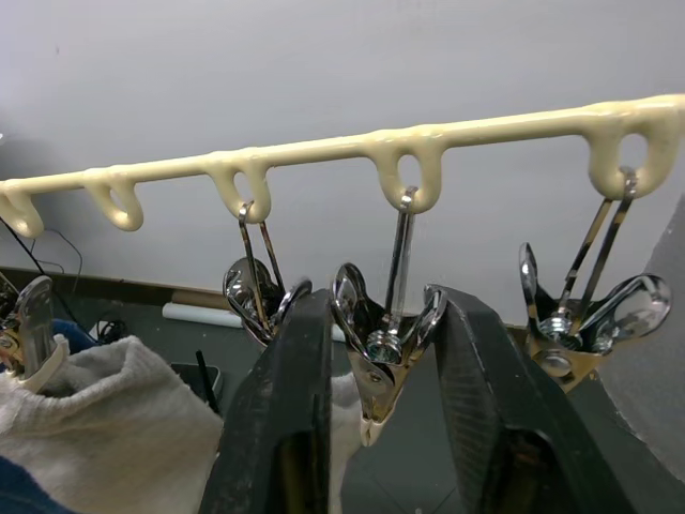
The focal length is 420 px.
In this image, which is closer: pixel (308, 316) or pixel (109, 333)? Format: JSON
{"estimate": "pixel (308, 316)"}
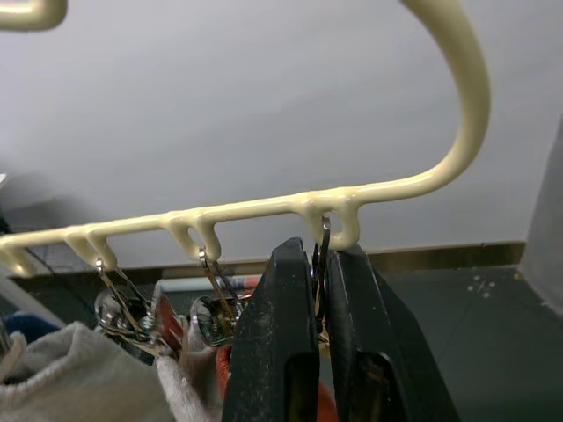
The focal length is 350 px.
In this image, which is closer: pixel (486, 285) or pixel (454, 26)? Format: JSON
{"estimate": "pixel (454, 26)"}
